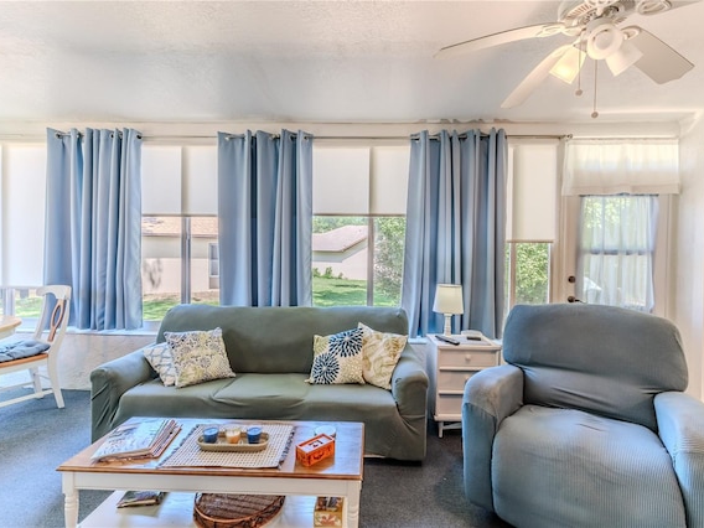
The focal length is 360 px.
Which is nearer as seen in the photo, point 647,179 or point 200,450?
point 200,450

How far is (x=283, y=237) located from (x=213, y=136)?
1164 mm

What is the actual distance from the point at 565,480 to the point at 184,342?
92.8 inches

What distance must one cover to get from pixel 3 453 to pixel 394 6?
3469 mm

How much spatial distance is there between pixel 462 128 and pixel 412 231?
1.02 m

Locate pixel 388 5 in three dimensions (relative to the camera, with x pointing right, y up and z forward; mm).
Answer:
(171, 1201, 1683)

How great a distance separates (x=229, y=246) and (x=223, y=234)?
113mm

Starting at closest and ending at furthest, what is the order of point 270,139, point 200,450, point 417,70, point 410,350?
point 200,450, point 417,70, point 410,350, point 270,139

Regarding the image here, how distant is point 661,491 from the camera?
4.41ft

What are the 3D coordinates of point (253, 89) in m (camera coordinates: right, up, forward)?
(-0.71, 1.26, 2.65)

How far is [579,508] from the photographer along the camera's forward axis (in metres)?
1.43

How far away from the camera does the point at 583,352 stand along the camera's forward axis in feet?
6.55

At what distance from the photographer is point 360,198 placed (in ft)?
10.9

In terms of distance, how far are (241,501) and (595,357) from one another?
6.33 feet

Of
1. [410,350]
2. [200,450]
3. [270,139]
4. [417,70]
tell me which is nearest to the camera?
[200,450]

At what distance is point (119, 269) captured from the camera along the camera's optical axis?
3252 millimetres

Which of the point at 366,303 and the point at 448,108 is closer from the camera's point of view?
the point at 448,108

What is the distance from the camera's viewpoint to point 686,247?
3013 millimetres

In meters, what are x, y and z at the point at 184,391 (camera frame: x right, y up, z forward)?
(-1.07, -0.81, 2.35)

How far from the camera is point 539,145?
320 cm

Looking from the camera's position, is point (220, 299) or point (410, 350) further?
point (220, 299)

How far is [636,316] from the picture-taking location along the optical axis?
197cm

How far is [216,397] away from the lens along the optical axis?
7.46 feet
